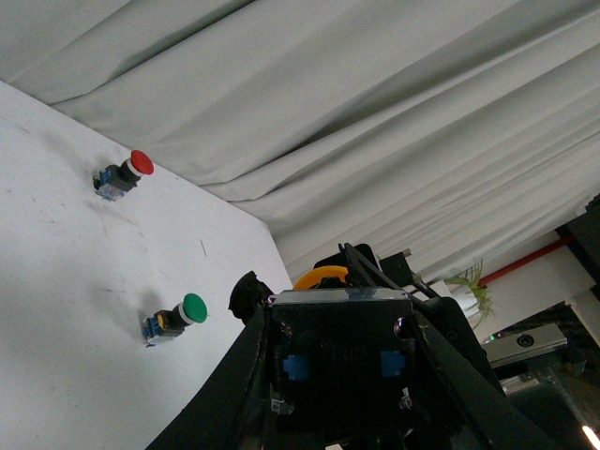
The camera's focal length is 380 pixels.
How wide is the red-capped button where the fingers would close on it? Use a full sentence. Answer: The estimated width of the red-capped button is 0.038m.
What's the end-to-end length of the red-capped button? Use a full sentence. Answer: The object referred to as the red-capped button is roughly 0.085m long.
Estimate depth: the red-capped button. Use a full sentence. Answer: Seen from the camera, the red-capped button lies at a depth of 0.497m.
